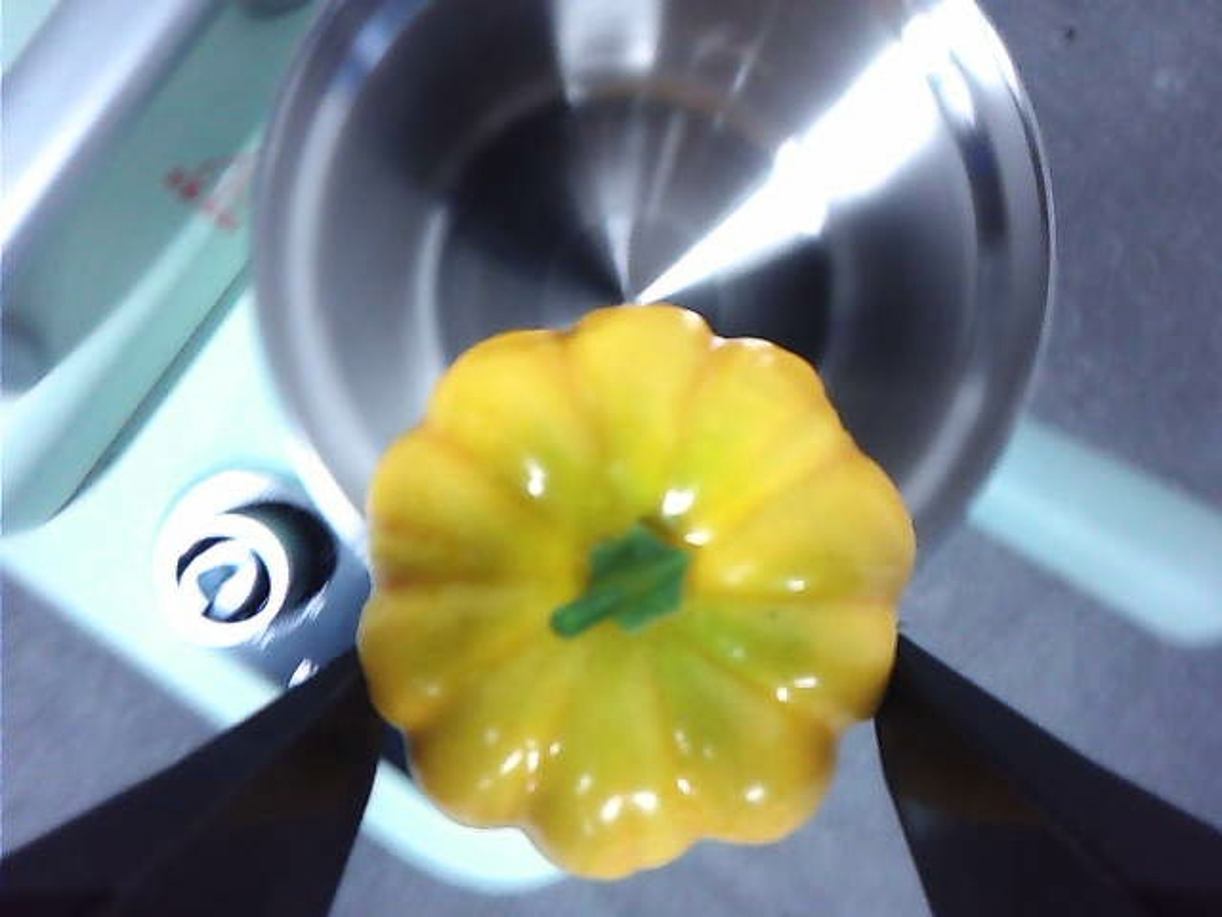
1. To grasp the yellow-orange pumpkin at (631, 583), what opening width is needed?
0.070 m
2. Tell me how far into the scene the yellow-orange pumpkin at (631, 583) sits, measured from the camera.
0.106 m
